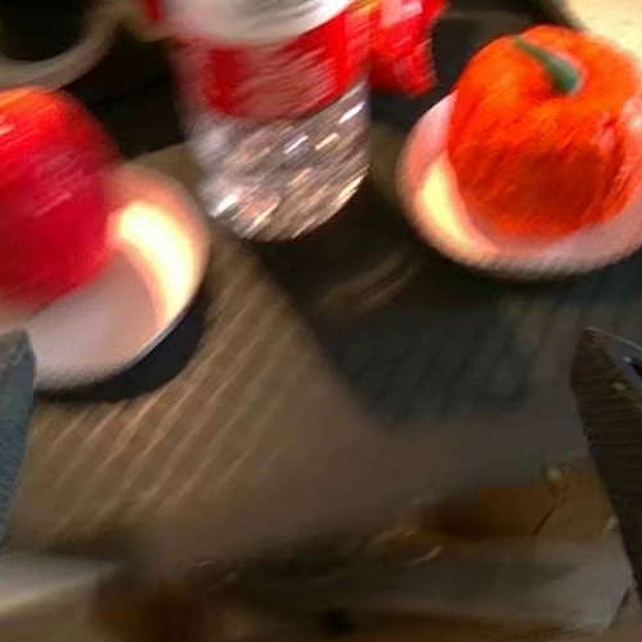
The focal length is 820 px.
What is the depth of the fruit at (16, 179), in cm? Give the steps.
Actual size ≈ 7.8 cm
Endpoints: (7, 298), (24, 87)
Size in pixels = √((24 - 7)² + (298 - 87)²) = 212 px
Depth = focal length × actual size / size in pixels = 820 × 7.8 / 212 = 30.2 cm
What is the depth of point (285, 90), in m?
0.29
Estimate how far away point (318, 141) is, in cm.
31.1
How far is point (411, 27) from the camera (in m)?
0.36
